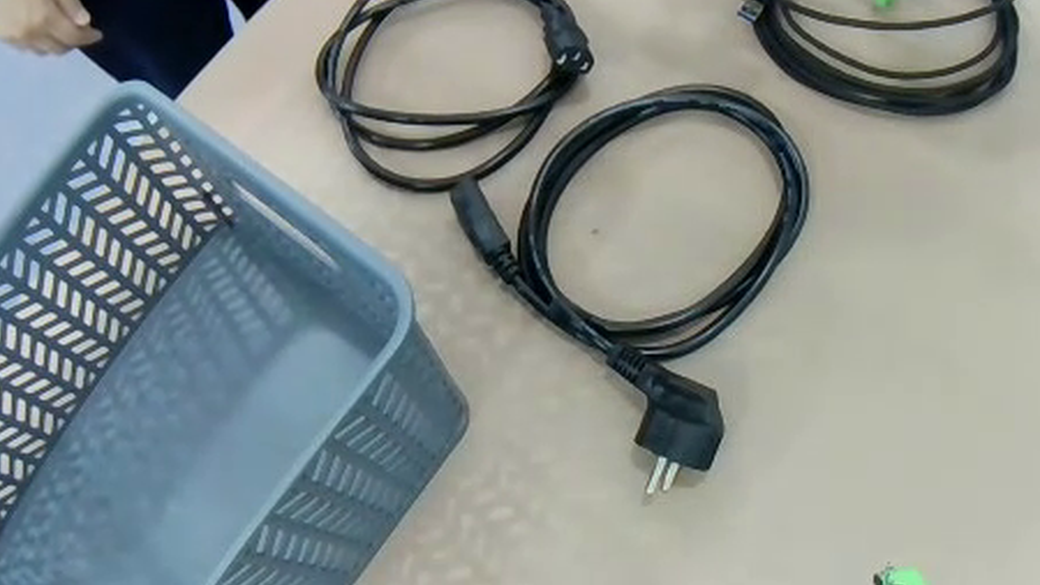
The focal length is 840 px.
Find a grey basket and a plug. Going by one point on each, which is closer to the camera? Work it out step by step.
Grey basket: pixel (186, 403), depth: about 40.6 cm
Plug: pixel (682, 426), depth: about 35.6 cm
Depths: 35.6 < 40.6
Closer: plug
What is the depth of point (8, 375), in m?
0.351
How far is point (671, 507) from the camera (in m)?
0.381
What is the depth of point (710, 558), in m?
0.372
